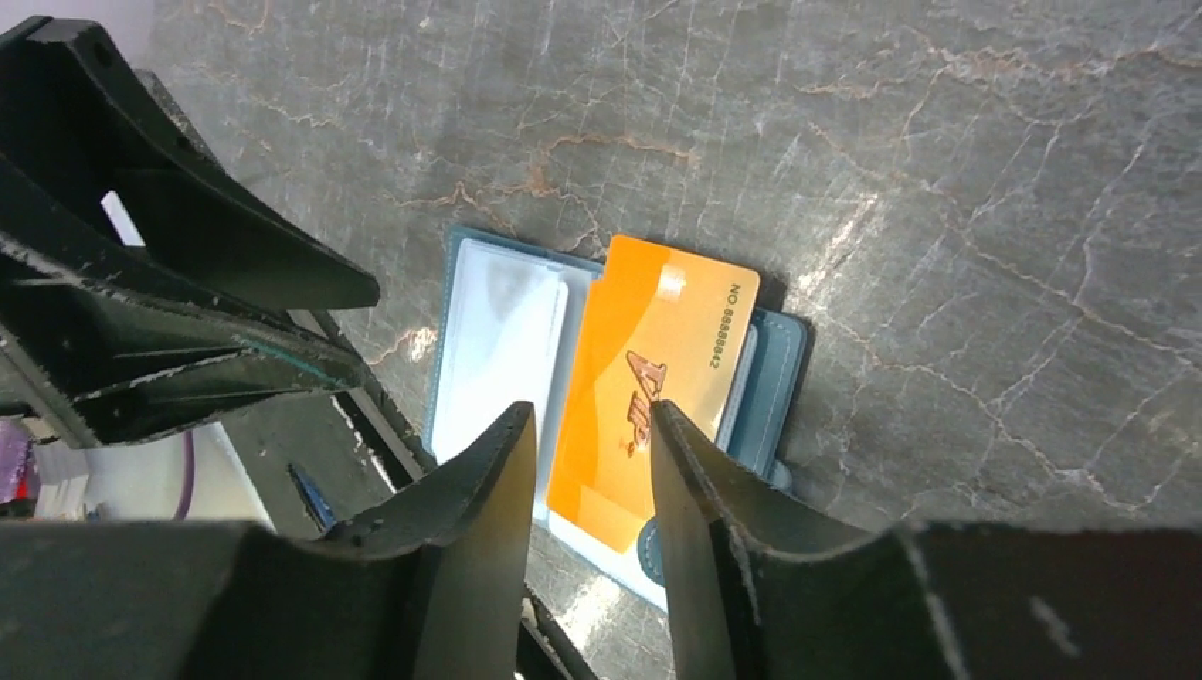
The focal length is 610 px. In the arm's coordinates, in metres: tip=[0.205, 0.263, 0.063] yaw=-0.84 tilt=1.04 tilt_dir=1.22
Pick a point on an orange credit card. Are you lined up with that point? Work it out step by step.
Orange credit card: pixel (669, 303)
Spot straight below the gripper: (703, 394)
Error right in the picture: about -0.006 m
Error up in the picture: about 0.028 m
Picture right, in the arm's axes = (cos(yaw), sin(yaw)) = (cos(-0.84), sin(-0.84)) = (0.667, -0.745)
Picture up, in the arm's axes = (-sin(yaw), cos(yaw)) = (0.745, 0.667)
Move = error right * picture right + error up * picture up = -0.006 * (0.667, -0.745) + 0.028 * (0.745, 0.667) = (0.017, 0.023) m
Goal = tip + move = (0.205, 0.263) + (0.017, 0.023) = (0.222, 0.286) m
Length of the move = sqrt(0.017^2 + 0.023^2) = 0.029 m
Lined up (within 0.02 m)? 0.029 >= 0.02, so no
